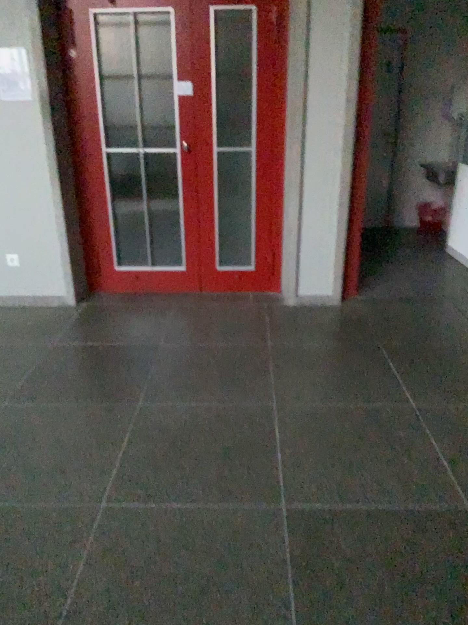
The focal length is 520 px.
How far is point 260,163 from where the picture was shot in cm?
369

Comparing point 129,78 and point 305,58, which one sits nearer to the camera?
point 305,58

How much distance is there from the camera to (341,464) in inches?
83.8

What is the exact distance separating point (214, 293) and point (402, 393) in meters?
1.81

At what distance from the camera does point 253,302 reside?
3.83 meters

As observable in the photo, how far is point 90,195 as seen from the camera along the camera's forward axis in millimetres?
3844

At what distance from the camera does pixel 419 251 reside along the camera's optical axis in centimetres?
493

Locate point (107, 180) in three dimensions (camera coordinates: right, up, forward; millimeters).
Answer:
(-919, 912, 3795)

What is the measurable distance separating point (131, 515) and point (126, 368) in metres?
1.12

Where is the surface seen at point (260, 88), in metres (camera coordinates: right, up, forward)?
(0.19, 1.47, 3.51)

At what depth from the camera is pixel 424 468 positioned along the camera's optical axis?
210 cm

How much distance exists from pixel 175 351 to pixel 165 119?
1.68 meters

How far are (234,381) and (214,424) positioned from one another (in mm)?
413

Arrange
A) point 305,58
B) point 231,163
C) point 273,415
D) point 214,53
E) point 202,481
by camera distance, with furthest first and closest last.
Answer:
point 231,163 > point 214,53 > point 305,58 > point 273,415 > point 202,481

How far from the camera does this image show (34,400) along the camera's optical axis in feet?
8.50

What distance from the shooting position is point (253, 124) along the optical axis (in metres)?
3.62

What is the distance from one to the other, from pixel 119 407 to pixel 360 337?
61.4 inches

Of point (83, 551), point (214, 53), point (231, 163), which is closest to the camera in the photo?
point (83, 551)

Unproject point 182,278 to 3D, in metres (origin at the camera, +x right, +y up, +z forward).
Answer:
(-0.39, 0.21, 4.05)

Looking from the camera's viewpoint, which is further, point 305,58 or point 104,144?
point 104,144

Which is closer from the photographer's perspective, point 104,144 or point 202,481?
point 202,481

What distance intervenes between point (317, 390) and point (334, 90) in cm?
194

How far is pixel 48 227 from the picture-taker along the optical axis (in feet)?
12.1
